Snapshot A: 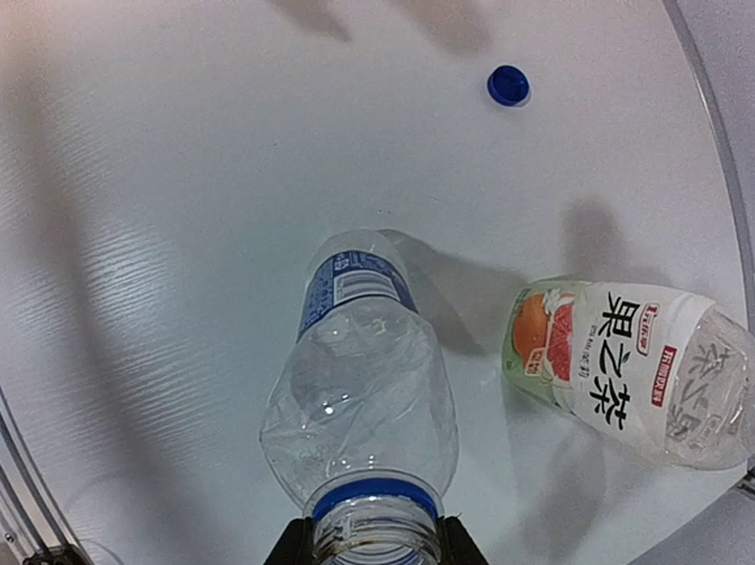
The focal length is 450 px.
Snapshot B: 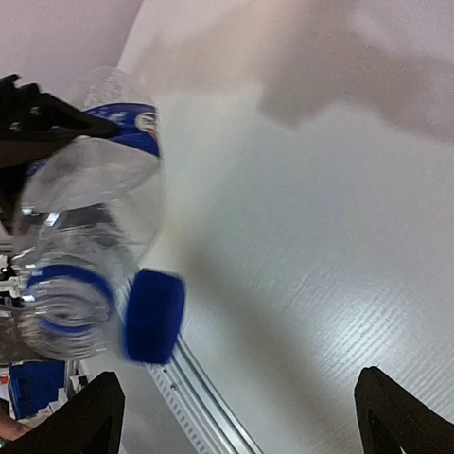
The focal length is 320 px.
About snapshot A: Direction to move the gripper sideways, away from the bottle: left.
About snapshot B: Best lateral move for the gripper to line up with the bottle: left.
